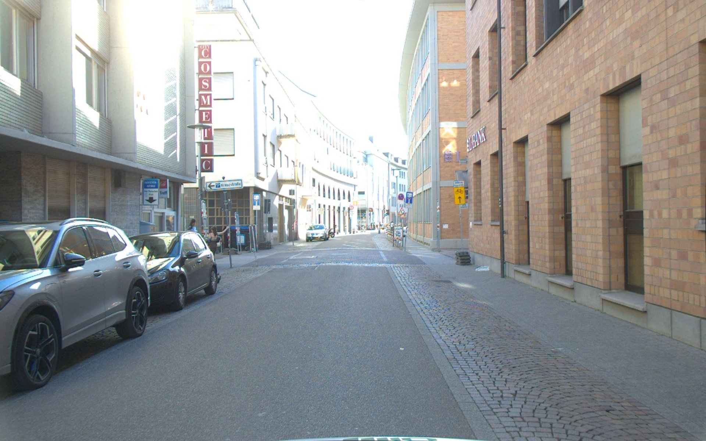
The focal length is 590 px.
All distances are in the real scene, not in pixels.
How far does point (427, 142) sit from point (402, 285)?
24.4m

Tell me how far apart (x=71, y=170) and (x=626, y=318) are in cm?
1248

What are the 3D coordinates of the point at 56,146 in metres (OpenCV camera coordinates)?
(-6.14, -1.36, 12.05)

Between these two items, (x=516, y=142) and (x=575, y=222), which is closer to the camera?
(x=575, y=222)

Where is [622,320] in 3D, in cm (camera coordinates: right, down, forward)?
(404, 152, 909)

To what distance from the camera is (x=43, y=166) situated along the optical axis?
1309 centimetres

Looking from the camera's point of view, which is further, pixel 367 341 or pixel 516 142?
pixel 516 142

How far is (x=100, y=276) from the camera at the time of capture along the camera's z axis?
23.9 ft

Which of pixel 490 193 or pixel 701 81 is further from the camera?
pixel 490 193

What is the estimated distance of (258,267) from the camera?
865 inches

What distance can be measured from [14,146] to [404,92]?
48697mm

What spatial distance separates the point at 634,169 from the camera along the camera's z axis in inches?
396

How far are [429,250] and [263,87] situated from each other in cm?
1439

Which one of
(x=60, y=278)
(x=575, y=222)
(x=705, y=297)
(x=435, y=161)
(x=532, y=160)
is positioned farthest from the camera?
(x=435, y=161)

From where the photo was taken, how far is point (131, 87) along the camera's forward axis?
16.5 meters

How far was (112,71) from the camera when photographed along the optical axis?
16405 mm

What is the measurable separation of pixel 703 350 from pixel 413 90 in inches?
1642

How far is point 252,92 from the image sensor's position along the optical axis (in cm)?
3433

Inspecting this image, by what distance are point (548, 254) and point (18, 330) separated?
1070cm

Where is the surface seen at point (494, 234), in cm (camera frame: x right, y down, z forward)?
(429, 53, 1873)

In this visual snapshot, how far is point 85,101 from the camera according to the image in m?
16.2

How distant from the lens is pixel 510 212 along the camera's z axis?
16.6 metres

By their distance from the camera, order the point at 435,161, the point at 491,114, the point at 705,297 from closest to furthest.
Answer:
the point at 705,297, the point at 491,114, the point at 435,161
